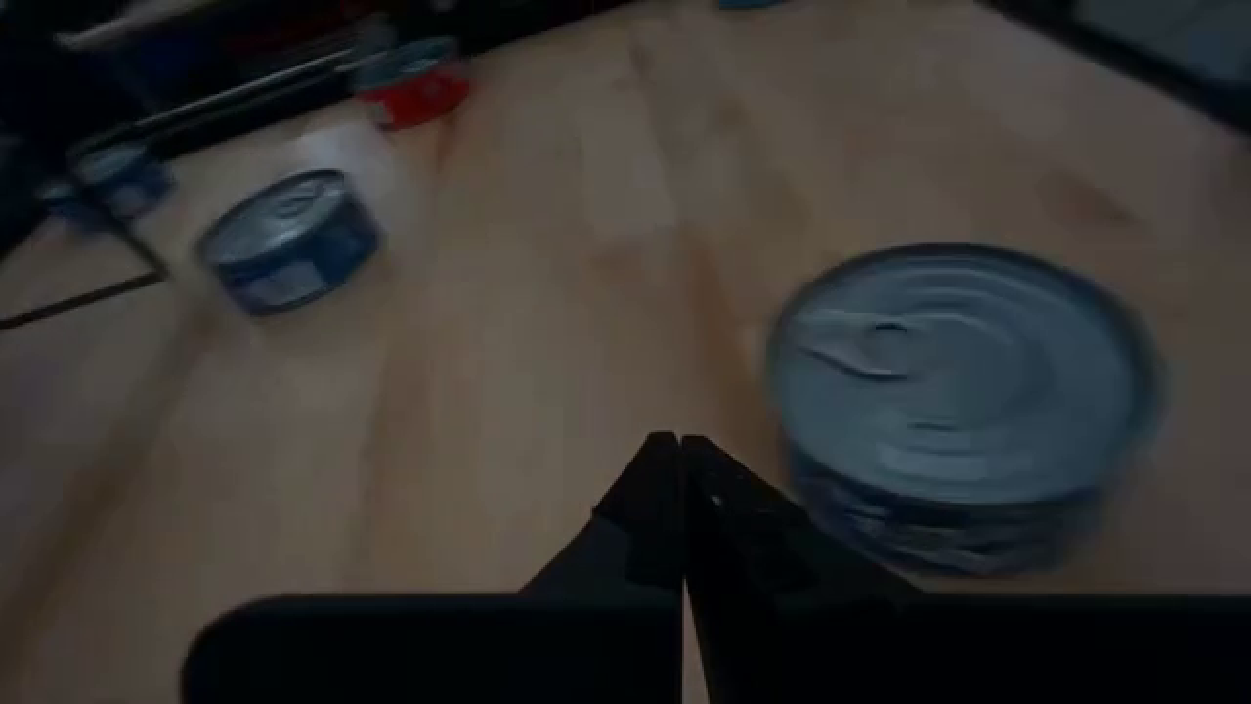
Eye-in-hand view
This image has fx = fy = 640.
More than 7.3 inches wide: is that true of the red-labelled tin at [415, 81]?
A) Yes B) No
B)
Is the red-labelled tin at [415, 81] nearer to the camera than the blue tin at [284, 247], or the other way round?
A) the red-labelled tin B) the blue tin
B)
